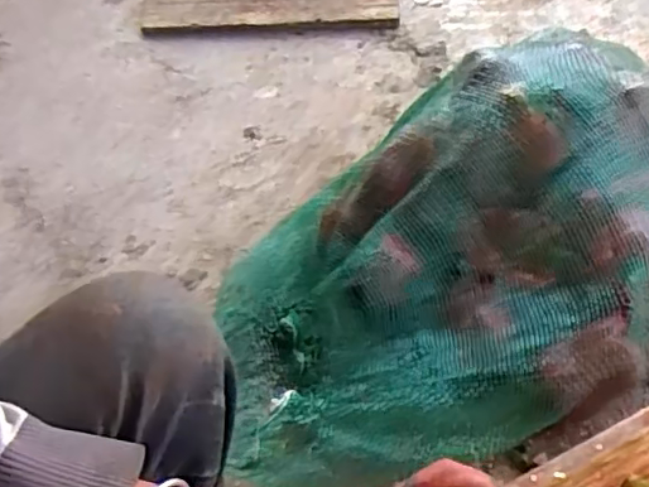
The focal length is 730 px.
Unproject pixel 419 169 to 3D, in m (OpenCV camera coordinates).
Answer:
(0.127, -0.097, 0.967)

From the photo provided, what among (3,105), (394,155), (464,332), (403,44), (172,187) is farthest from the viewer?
(403,44)

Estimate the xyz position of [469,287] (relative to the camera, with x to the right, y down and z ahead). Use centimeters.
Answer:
(18.1, 5.5, 89.9)

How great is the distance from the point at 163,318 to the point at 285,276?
583mm

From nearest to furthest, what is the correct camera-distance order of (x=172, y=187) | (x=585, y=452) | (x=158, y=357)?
(x=158, y=357)
(x=585, y=452)
(x=172, y=187)

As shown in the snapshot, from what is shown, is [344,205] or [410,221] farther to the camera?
[344,205]

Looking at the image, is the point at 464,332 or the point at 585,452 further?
the point at 464,332

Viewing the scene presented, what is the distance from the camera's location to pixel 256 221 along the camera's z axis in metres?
1.120

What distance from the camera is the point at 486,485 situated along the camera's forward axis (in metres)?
0.322

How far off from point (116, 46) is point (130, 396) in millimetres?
1153

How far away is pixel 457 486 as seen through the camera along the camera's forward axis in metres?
0.321

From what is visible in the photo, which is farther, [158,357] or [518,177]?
[518,177]

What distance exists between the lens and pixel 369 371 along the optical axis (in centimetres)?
85.5

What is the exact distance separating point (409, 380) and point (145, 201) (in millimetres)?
547

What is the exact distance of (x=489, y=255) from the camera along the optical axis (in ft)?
2.978

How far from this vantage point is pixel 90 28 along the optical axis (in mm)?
1438

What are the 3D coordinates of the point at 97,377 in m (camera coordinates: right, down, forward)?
(-0.121, 0.072, 0.392)

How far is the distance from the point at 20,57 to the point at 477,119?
2.868 ft

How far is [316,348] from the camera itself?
2.961 feet

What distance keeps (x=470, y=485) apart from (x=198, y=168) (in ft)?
3.139

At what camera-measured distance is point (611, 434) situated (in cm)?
54.7

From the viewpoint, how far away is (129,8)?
1492 mm

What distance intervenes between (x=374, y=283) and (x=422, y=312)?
0.070 meters
